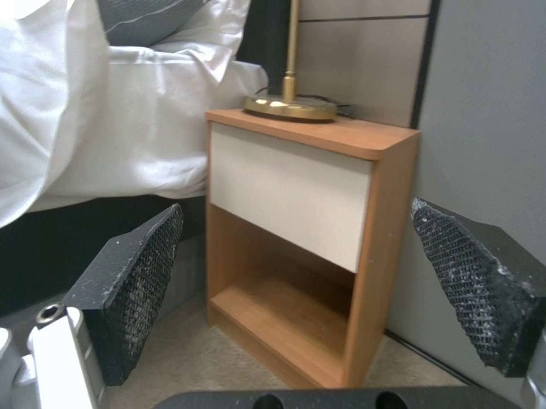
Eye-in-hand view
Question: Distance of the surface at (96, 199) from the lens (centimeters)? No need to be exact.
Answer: 52 centimeters.

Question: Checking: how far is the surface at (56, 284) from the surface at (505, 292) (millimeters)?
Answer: 636 millimeters.

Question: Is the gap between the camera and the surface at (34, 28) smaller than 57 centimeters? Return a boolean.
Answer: True

